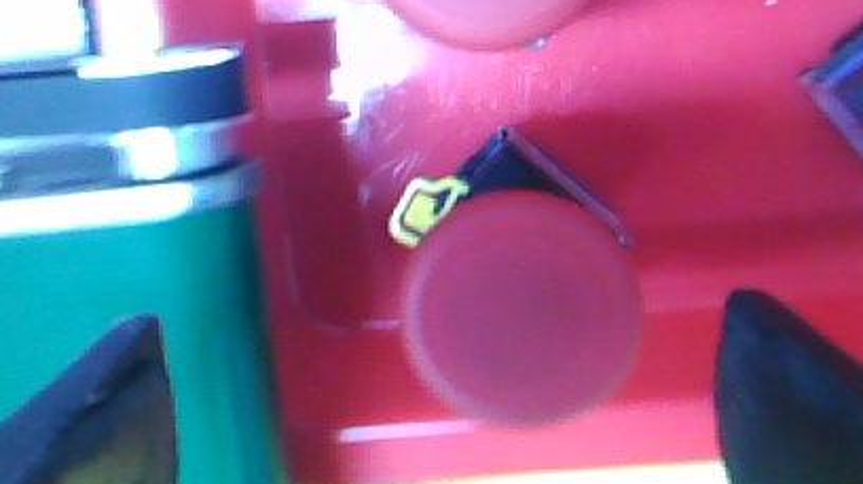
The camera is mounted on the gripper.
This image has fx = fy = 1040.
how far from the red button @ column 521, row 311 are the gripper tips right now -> About 4.6 centimetres.
